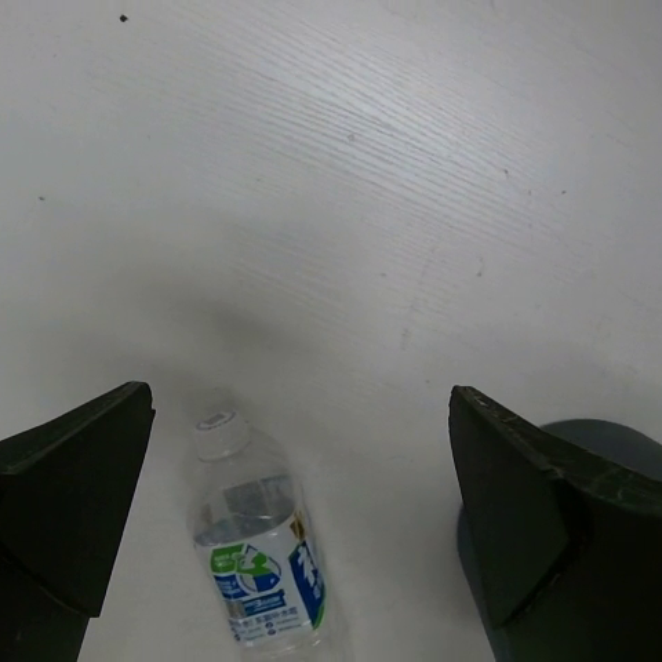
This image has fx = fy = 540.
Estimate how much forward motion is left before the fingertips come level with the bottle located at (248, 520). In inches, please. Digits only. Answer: 1.1
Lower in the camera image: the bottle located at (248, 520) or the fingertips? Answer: the bottle located at (248, 520)
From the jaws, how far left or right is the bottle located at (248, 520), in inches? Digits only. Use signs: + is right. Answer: -1.2
